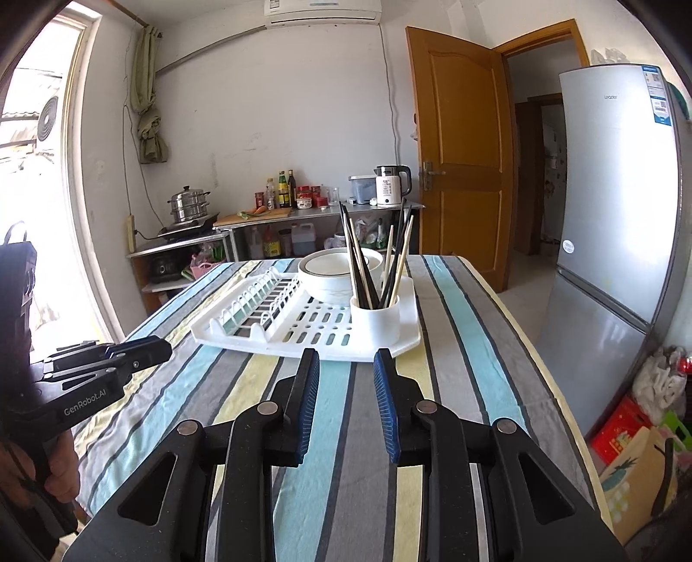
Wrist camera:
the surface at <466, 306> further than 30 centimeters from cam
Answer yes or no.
yes

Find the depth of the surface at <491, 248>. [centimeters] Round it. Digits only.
175

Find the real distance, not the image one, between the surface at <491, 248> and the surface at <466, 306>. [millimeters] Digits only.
1591

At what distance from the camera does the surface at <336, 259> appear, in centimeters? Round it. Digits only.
53

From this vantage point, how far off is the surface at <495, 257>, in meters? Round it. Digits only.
1.78

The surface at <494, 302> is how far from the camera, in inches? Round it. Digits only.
18

